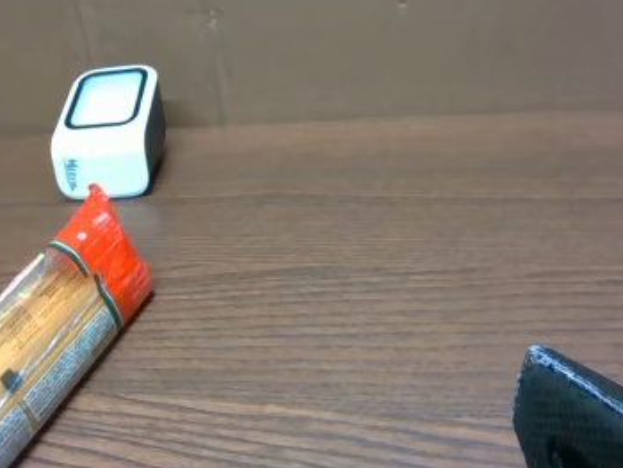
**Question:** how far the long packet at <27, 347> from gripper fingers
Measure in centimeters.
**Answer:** 23.6

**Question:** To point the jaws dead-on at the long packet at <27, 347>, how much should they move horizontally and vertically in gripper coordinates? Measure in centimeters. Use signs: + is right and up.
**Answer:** [-10.7, -13.7]

